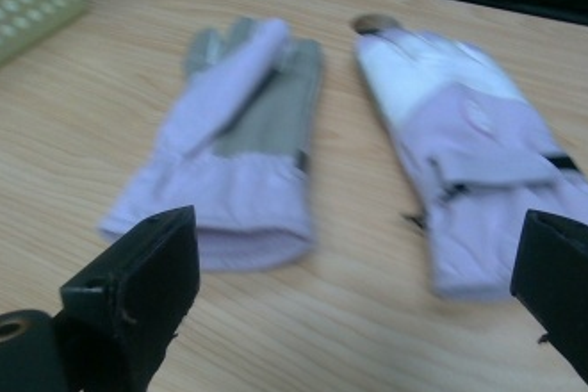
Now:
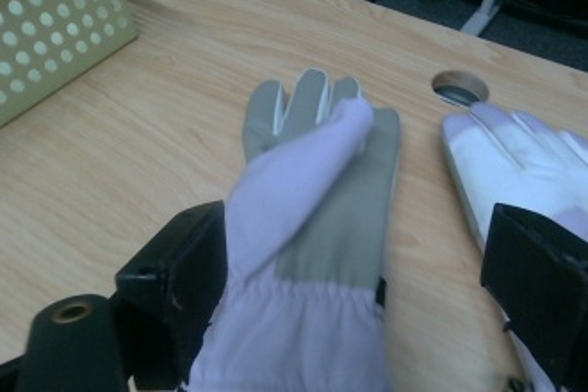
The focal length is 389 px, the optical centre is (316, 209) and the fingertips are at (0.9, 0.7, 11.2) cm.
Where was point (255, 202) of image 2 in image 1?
[192, 105]
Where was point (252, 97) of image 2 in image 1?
[190, 40]
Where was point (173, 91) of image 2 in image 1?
[123, 48]
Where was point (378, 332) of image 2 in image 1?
[298, 183]
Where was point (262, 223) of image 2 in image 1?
[199, 118]
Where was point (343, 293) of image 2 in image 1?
[267, 159]
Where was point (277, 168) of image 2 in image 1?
[209, 80]
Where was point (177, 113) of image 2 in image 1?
[127, 63]
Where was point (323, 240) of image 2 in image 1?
[251, 128]
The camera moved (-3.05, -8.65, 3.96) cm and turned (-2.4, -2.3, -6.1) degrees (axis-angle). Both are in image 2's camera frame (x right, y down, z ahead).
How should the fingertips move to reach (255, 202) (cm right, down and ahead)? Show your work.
In image 1: (192, 105)
Lens distortion: small
With the camera's turn undone = (192, 105) rotated by (2.4, 2.3, 6.1) degrees = (220, 77)
Disparity in y = 77 - 202 = -125 px
Pixels from centre = 77 - 209 = -132 px
Depth = (focal length * move down - pixels from centre * move ahead) / disparity = (389 * (-8.65) - (-132) * 3.96) / (-125) = (-3364.85 - (-522.72)) / (-125) = -2842.13 / (-125) = 22.7 cm
Right of the camera = (x - centre x) * depth / focal length = (255 - 316) * 22.7 / 389 = -3.6 cm
Down from the camera = (y - centre y) * depth / focal length = (202 - 209) * 22.7 / 389 = -0.4 cm
From the fingertips = (right, down, depth) - fingertips = (-3.6, -0.4, 22.7) - (0.9, 0.7, 11.2) = (-4.5, -1.1, 11.5) cm
Between the fingers? no
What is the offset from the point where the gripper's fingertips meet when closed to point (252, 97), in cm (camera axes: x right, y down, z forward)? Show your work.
In image 1: (190, 40)
Lens distortion: small
With the camera's turn undone = (190, 40) rotated by (2.4, 2.3, 6.1) degrees = (224, 11)
Disparity in y = 11 - 97 = -86 px
Pixels from centre = 11 - 209 = -198 px
Depth = (focal length * move down - pixels from centre * move ahead) / disparity = (389 * (-8.65) - (-198) * 3.96) / (-86) = (-3364.85 - (-784.08)) / (-86) = -2580.77 / (-86) = 30.0 cm
Right of the camera = (x - centre x) * depth / focal length = (252 - 316) * 30.0 / 389 = -4.9 cm
Down from the camera = (y - centre y) * depth / focal length = (97 - 209) * 30.0 / 389 = -8.6 cm
From the fingertips = (right, down, depth) - fingertips = (-4.9, -8.6, 30.0) - (0.9, 0.7, 11.2) = (-5.8, -9.3, 18.8) cm
Between the fingers? no
